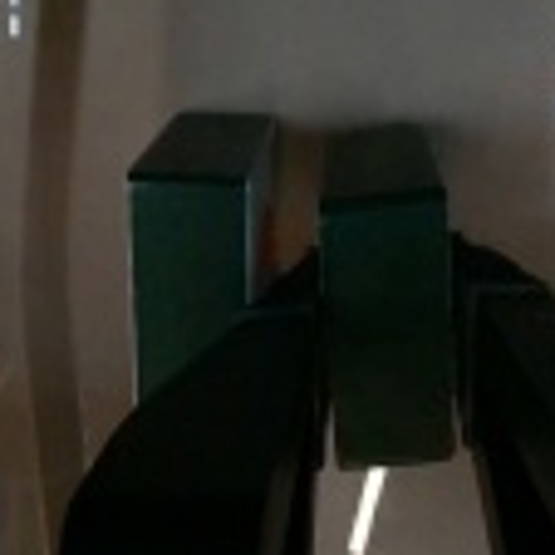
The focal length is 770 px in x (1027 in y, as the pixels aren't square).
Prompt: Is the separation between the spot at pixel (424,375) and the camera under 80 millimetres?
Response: No

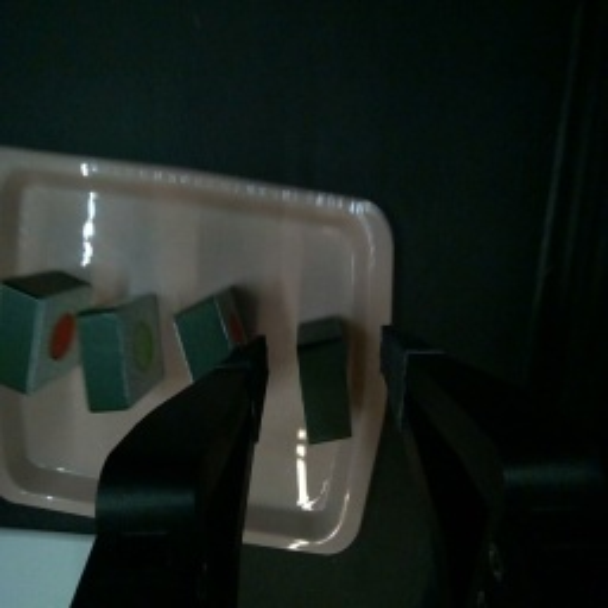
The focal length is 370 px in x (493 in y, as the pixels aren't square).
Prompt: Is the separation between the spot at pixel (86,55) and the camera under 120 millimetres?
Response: No

